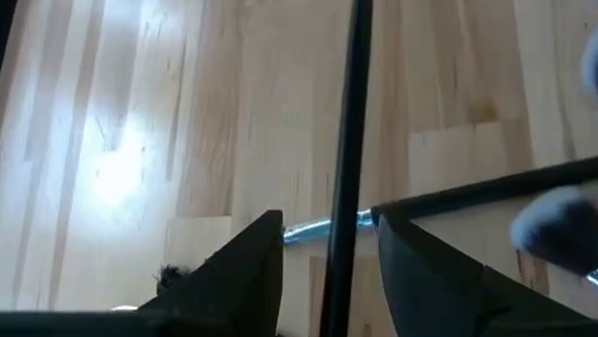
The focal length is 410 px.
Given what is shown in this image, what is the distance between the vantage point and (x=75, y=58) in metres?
0.304

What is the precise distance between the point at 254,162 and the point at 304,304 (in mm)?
69

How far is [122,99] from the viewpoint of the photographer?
10.36 inches

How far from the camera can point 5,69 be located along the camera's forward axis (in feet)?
1.184

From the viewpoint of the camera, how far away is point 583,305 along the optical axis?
0.122 metres

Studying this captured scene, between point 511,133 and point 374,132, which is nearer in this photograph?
point 511,133

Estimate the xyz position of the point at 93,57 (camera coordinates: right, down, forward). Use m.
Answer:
(-0.147, -0.079, 0.292)

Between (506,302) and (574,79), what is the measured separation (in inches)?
4.23

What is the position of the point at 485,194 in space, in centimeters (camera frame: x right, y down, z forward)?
(6.4, 0.9, 13.9)

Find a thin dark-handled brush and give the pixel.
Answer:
(343, 120)

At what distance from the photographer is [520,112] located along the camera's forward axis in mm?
142

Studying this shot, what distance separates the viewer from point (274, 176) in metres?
0.190

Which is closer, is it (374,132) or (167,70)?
(374,132)

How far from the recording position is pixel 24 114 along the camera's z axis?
0.324 metres

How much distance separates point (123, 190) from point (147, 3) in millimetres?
128

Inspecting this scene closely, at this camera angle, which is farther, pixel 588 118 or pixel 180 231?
pixel 180 231

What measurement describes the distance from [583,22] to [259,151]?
0.137 m

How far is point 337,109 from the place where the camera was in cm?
18.1
